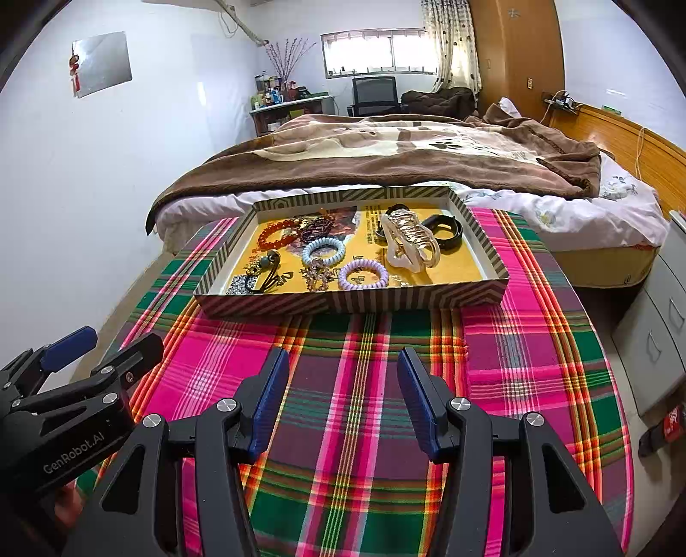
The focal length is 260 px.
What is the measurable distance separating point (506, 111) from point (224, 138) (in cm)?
219.0

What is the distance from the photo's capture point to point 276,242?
1.147 ft

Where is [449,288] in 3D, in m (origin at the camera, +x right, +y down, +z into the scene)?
(0.096, 0.001, 0.221)

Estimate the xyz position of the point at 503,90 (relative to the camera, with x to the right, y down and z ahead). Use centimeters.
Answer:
(123.8, -149.9, 128.1)

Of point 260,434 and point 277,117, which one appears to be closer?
point 260,434

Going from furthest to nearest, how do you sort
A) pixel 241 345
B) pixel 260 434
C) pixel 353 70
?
1. pixel 353 70
2. pixel 241 345
3. pixel 260 434

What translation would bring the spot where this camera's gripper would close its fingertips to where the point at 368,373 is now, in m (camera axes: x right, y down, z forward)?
(0.021, 0.033, 0.075)

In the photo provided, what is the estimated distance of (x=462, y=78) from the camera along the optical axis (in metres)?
1.734

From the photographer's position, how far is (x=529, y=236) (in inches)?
12.37

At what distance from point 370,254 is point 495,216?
233mm

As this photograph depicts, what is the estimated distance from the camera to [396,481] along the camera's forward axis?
136mm

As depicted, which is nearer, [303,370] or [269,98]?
[303,370]

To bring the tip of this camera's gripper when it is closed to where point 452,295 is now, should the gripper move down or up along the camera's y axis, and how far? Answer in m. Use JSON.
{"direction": "up", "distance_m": 0.029}

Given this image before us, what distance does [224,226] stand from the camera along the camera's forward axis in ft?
1.453

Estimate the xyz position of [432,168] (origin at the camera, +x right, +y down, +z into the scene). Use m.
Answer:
(0.268, -0.348, 0.685)

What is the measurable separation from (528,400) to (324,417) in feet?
0.537

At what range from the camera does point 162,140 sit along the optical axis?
3.827 ft

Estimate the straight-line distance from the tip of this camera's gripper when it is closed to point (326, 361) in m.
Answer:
0.092

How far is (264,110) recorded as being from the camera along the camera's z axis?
203.1 centimetres

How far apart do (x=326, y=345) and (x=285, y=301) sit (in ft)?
0.182

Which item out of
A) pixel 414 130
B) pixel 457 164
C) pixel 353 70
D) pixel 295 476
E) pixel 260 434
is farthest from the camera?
pixel 353 70

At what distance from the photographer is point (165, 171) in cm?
126.3

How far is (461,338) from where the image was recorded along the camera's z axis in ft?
0.702

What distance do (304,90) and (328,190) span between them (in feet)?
7.543

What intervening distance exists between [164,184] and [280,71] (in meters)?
1.828

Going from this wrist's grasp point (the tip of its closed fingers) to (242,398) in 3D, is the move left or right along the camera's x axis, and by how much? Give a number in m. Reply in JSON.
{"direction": "left", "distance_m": 0.034}

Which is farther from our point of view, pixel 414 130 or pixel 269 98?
pixel 269 98
